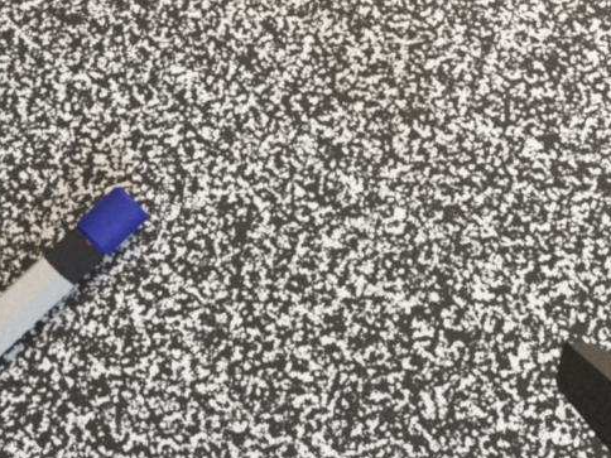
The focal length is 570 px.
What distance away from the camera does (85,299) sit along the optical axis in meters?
0.133

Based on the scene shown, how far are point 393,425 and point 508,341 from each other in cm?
3.4

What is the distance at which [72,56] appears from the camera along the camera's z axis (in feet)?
0.493

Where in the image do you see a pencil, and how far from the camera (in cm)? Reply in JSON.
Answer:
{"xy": [19, 309], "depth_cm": 12.2}

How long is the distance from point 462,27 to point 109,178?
0.102 meters

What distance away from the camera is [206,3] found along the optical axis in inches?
6.15

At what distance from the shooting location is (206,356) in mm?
131

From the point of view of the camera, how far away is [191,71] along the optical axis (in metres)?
0.150

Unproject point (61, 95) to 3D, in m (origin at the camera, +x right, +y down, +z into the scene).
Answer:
(-0.065, -0.035, 0.147)

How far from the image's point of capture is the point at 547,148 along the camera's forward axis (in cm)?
14.9

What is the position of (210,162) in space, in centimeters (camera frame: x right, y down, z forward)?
(-2.4, -1.7, 14.4)

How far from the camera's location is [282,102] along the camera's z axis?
149mm

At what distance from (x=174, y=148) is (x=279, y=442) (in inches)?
3.01

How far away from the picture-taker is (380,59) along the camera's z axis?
154 millimetres
